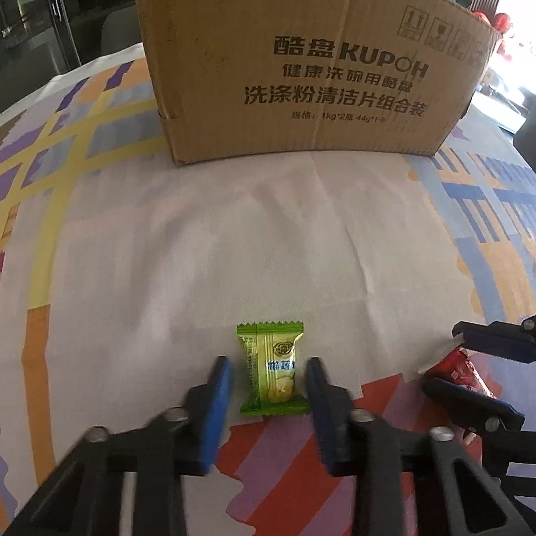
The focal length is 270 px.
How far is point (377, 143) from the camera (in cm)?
17.8
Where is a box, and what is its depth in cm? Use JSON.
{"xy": [307, 76], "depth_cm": 11.7}
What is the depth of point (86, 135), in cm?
19.4
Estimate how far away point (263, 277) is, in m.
0.143
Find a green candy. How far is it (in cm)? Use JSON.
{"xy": [273, 371], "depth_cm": 11.2}
